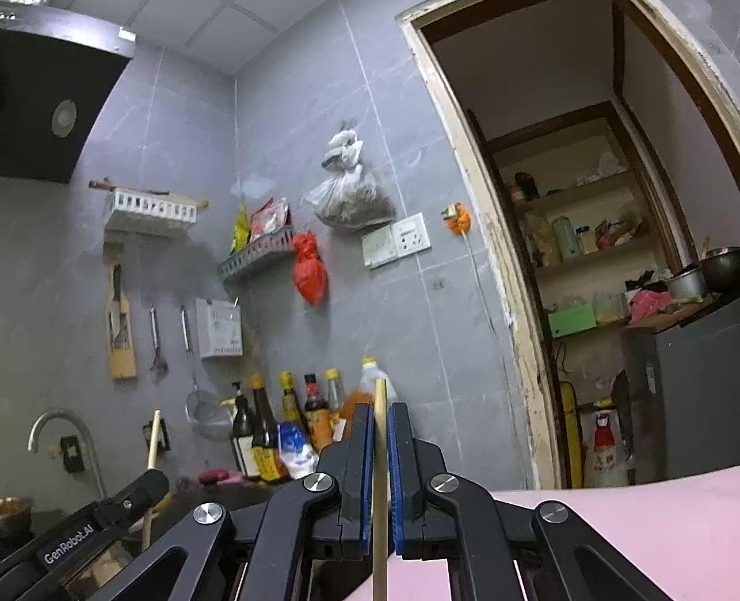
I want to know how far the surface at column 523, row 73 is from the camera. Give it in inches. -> 59.1 inches.
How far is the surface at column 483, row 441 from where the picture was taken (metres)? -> 0.692 metres.
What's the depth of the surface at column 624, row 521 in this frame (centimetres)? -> 24.2 centimetres.
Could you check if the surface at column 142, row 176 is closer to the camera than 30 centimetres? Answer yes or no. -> No.
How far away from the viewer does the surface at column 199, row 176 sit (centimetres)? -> 102.8 centimetres.
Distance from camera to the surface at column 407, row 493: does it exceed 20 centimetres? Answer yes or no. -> No.
